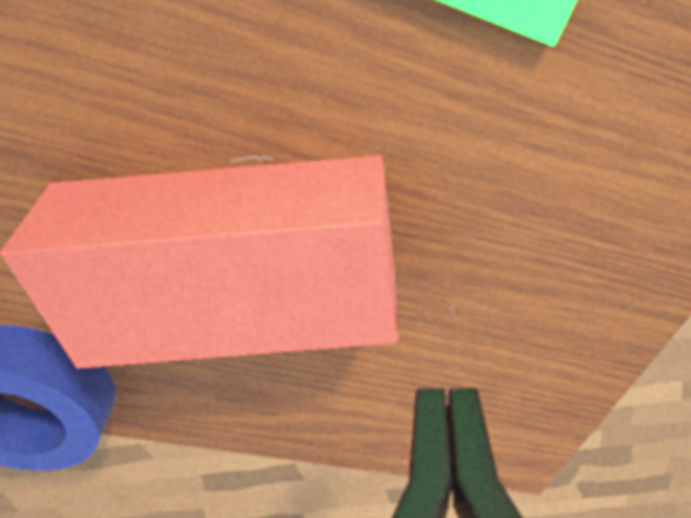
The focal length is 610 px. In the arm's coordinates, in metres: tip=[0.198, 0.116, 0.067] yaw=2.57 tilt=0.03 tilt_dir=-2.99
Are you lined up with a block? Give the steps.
Block: pixel (212, 262)
Going straight down, the gripper lands at: (430, 258)
Gap right in the picture: about -0.052 m
Gap up in the picture: about 0.022 m
Picture right, in the arm's axes = (cos(yaw), sin(yaw)) = (cos(2.57), sin(2.57)) = (-0.841, 0.541)
Picture up, in the arm's axes = (-sin(yaw), cos(yaw)) = (-0.541, -0.841)
Move = gap right * picture right + gap up * picture up = -0.052 * (-0.841, 0.541) + 0.022 * (-0.541, -0.841) = (0.032, -0.047) m
New position = tip + move = (0.198, 0.116) + (0.032, -0.047) = (0.230, 0.069) m
Distance to move = sqrt(0.032^2 + (-0.047)^2) = 0.057 m
Lined up (within 0.02 m)? 0.057 >= 0.02, so no
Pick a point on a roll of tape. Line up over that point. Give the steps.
Roll of tape: pixel (8, 420)
Going straight down, the gripper lands at: (430, 258)
Gap right in the picture: about -0.144 m
Gap up in the picture: about -0.059 m
Picture right, in the arm's axes = (cos(yaw), sin(yaw)) = (cos(2.57), sin(2.57)) = (-0.841, 0.541)
Picture up, in the arm's axes = (-sin(yaw), cos(yaw)) = (-0.541, -0.841)
Move = gap right * picture right + gap up * picture up = -0.144 * (-0.841, 0.541) + (-0.059) * (-0.541, -0.841) = (0.153, -0.028) m
New position = tip + move = (0.198, 0.116) + (0.153, -0.028) = (0.351, 0.088) m
Distance to move = sqrt(0.153^2 + (-0.028)^2) = 0.156 m
Lined up before moving (within 0.02 m)? 0.156 >= 0.02, so no
